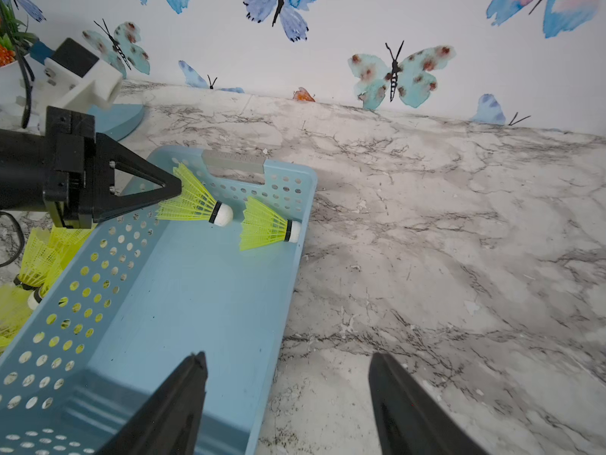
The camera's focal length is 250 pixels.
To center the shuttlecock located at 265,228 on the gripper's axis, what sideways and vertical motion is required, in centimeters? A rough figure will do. left by 2, down by 5
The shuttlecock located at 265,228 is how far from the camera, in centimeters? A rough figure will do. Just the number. 30
